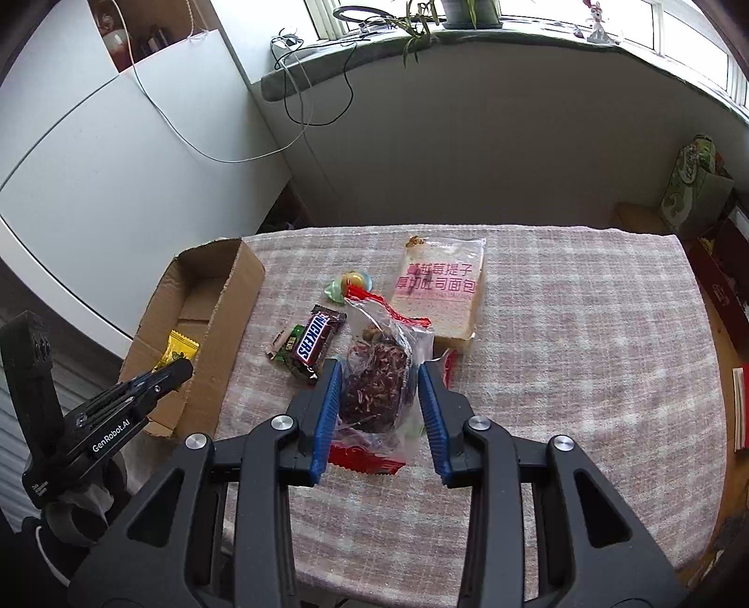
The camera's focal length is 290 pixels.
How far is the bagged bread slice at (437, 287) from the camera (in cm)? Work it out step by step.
Physical size ~ 8.1 cm
Endpoints: (396, 279), (481, 297)
Size in the image = sqrt((481 - 396)**2 + (297 - 279)**2) = 87 px
Depth = focal length * physical size / size in the image = 290 * 8.1 / 87 = 27.0 cm
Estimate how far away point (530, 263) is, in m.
0.28
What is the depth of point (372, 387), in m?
0.11
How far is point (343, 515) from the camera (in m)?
0.19
